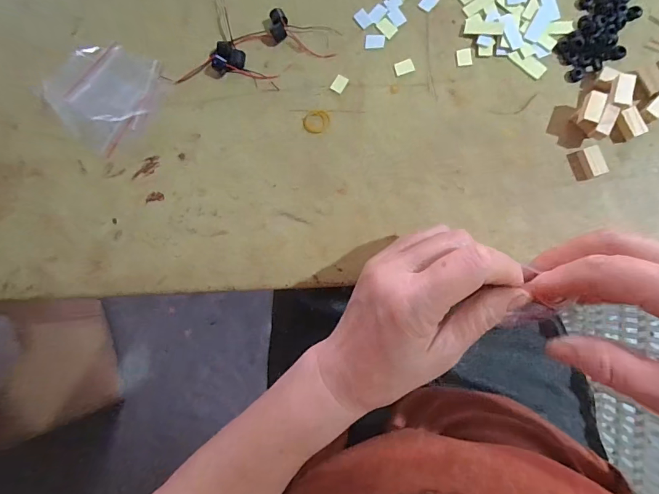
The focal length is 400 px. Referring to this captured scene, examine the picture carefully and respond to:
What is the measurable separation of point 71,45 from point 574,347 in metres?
0.41

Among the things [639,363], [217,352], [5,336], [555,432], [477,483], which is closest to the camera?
[639,363]

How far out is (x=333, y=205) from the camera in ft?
0.96

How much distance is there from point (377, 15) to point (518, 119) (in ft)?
0.44

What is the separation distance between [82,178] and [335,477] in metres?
0.30

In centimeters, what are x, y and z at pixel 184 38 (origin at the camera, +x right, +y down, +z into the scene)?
(-11.8, -17.2, 33.1)

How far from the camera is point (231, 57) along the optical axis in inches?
12.33

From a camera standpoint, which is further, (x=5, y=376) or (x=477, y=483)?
(x=5, y=376)

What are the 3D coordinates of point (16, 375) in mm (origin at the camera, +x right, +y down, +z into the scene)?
(-535, 220, 722)

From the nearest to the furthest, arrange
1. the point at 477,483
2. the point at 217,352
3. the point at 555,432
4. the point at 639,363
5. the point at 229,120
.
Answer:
1. the point at 639,363
2. the point at 477,483
3. the point at 229,120
4. the point at 555,432
5. the point at 217,352

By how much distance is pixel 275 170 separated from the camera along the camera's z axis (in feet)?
0.99

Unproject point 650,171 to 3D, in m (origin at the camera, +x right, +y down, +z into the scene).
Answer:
(0.224, -0.053, 0.265)

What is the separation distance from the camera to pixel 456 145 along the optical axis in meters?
0.28

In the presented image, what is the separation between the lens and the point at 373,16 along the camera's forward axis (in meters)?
0.31

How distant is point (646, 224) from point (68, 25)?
46.5 centimetres

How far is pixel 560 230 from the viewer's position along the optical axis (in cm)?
26.9

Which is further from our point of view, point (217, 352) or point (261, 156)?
point (217, 352)

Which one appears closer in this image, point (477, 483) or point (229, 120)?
point (477, 483)

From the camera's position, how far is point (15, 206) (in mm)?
330

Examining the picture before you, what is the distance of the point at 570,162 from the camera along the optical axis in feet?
0.90

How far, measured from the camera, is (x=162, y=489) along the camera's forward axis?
0.29m

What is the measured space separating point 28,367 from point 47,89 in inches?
24.68

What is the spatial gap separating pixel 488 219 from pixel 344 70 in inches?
6.18
